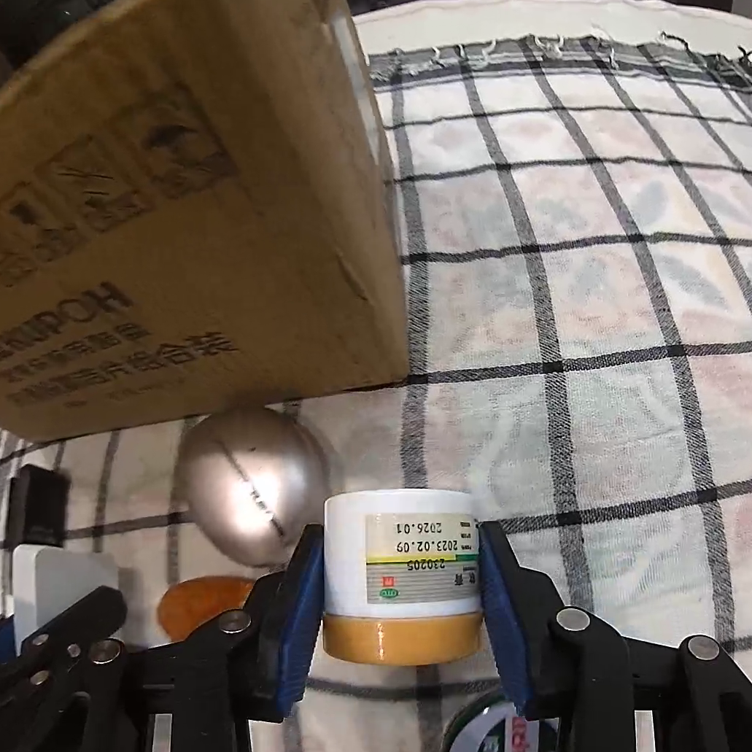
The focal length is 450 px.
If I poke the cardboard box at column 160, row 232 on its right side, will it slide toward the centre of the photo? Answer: no
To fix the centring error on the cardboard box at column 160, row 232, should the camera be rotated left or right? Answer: left
